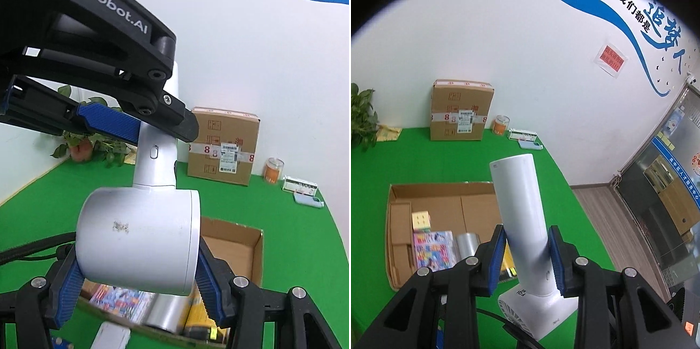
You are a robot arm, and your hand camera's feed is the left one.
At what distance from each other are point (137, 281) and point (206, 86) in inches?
36.35

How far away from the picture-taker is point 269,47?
71.9cm

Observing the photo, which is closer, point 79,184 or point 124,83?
point 124,83

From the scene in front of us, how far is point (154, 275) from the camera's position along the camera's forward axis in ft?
0.282

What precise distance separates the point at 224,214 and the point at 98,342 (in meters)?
0.561

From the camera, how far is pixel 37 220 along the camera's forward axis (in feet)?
2.038

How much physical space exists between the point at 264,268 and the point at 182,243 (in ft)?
1.778

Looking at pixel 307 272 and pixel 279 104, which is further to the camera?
pixel 279 104

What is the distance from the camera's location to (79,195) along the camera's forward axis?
0.784m

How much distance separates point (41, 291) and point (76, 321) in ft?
1.379

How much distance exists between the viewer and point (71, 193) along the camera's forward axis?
0.786 m

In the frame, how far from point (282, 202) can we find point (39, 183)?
42.25 inches

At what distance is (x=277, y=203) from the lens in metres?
0.785

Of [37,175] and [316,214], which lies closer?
[316,214]

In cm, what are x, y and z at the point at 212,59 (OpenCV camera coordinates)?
(18.4, -49.6, 82.1)

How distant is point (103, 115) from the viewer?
123 millimetres

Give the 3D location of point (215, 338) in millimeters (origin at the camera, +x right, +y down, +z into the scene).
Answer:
(85, 280, 285)

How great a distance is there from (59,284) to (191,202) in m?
0.067

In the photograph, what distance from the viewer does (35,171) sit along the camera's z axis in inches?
35.76

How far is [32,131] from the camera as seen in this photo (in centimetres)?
84.7

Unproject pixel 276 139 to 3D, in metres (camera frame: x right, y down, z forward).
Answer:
(0.472, -0.160, 0.882)

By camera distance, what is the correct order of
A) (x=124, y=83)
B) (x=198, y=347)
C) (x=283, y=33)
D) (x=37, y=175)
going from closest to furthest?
(x=124, y=83)
(x=198, y=347)
(x=283, y=33)
(x=37, y=175)

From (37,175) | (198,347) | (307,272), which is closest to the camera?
(198,347)
